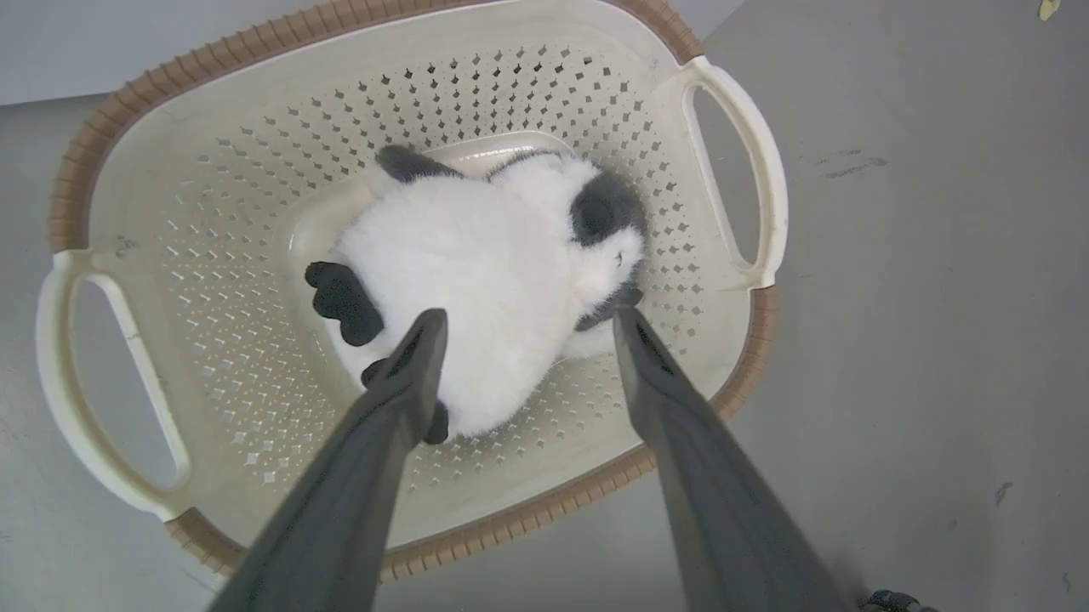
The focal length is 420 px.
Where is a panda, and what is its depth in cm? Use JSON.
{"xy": [477, 255], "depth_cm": 21.4}
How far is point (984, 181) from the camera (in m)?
0.409
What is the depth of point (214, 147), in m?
0.213
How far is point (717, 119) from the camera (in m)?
0.359
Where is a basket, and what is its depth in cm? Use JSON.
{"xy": [255, 152], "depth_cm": 23.5}
